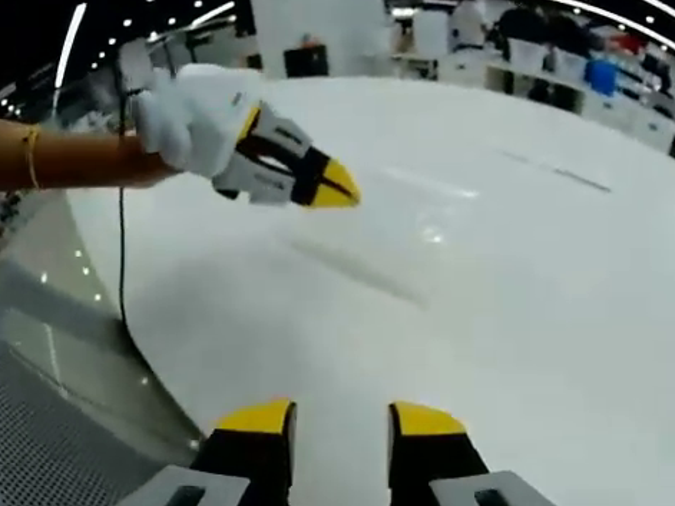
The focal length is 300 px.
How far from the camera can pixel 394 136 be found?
1.835 ft

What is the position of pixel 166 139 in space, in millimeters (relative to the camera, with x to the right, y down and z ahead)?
(-102, -68, 151)

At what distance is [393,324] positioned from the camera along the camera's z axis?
0.791 ft

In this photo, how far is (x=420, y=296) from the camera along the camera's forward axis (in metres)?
0.26

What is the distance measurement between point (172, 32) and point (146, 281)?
612.3 cm

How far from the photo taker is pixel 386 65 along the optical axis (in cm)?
259.1

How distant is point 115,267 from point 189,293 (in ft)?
0.55

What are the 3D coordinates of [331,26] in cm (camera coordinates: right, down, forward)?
(-5.3, -203.7, 216.8)

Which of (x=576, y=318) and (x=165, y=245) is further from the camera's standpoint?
(x=165, y=245)

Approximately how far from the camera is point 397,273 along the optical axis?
0.28 meters

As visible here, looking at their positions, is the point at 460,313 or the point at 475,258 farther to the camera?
the point at 475,258

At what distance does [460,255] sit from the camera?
0.958ft

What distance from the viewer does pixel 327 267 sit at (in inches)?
11.87

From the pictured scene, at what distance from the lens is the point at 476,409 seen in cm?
17.5

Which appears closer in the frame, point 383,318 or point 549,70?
point 383,318

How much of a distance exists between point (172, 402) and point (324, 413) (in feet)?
0.42

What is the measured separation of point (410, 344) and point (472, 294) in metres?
0.08

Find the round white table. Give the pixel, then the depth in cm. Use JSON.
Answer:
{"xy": [566, 320], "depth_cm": 21.2}
